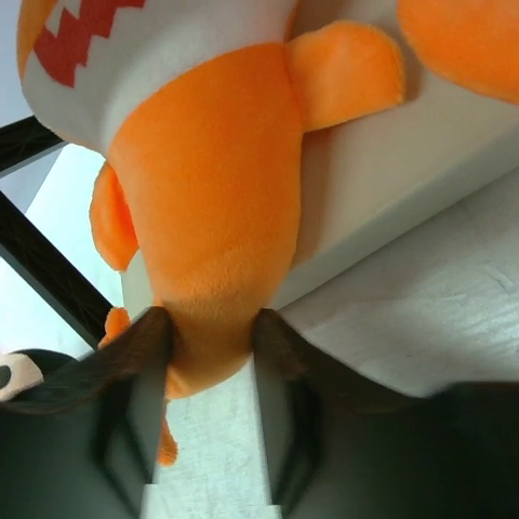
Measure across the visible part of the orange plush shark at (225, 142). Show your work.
Real size ≈ 12.0 cm
Edge pixels: (91, 205), (400, 60)
Size in pixels = √((400 - 91)² + (205 - 60)²) = 341 px
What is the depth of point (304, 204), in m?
0.158
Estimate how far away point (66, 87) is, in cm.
14.3
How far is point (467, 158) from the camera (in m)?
0.118
